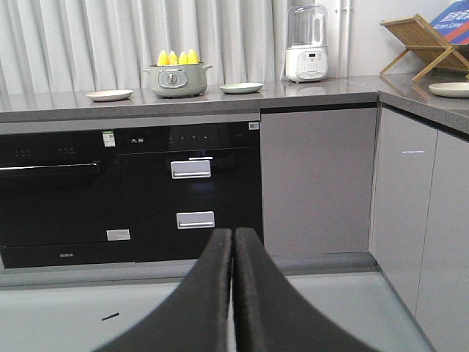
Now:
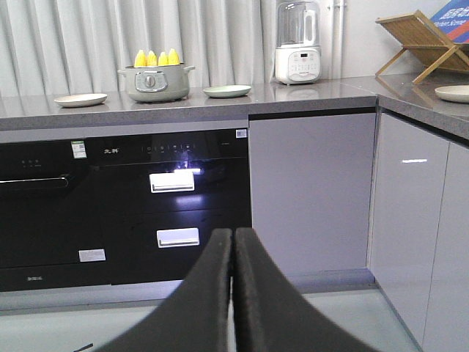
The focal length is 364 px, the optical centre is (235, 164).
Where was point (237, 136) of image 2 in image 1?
[250, 128]
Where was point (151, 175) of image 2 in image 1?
[172, 163]
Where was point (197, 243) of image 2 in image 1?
[213, 225]
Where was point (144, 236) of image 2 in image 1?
[165, 218]
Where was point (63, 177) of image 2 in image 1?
[95, 163]
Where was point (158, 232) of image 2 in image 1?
[178, 214]
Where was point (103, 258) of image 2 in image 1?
[128, 237]
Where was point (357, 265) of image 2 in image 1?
[359, 249]
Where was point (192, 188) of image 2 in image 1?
[209, 175]
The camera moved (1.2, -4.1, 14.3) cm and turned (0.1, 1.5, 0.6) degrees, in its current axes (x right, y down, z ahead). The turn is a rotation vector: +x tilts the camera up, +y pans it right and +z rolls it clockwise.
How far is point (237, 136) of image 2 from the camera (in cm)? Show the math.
Same point in image 1: (250, 128)
Lens distortion: small
Without the rotation = (250, 128) rotated by (-0.1, -1.5, -0.6) degrees = (240, 129)
Shift in y = 129 - 136 = -7 px, too small to triangulate
Depth: about 131.7 cm
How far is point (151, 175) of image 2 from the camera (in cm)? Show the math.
Same point in image 1: (172, 163)
Lens distortion: small
Without the rotation = (172, 163) rotated by (-0.1, -1.5, -0.6) degrees = (162, 164)
Shift in x = 162 - 151 = 11 px
Pixels from centre = 162 - 235 = -73 px
Depth = (focal length * move right - pixels from centre * move ahead) / shift = (364 * 1.2 - (-73) * 14.3) / 11 = (436.8 - (-1043.9)) / 11 = 1480.7 / 11 = 134.6 cm
